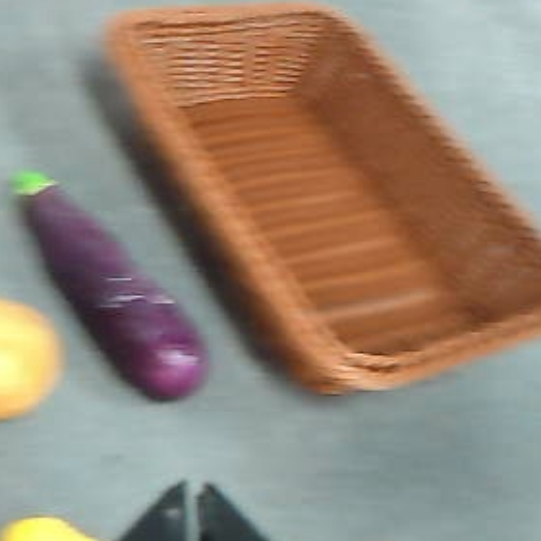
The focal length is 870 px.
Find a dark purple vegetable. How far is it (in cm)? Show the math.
Location: (142, 329)
Edge pixels: (75, 306), (132, 261)
Size in pixels = sqrt((132 - 75)^2 + (306 - 261)^2) = 73 px
True size ≈ 3.6 cm
Distance = focal length * true size / size in pixels = 870 * 3.6 / 73 = 42.9 cm
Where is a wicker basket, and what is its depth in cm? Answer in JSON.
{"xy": [385, 265], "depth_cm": 54.1}
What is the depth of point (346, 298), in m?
0.514
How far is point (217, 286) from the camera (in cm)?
49.7
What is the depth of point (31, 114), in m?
0.543
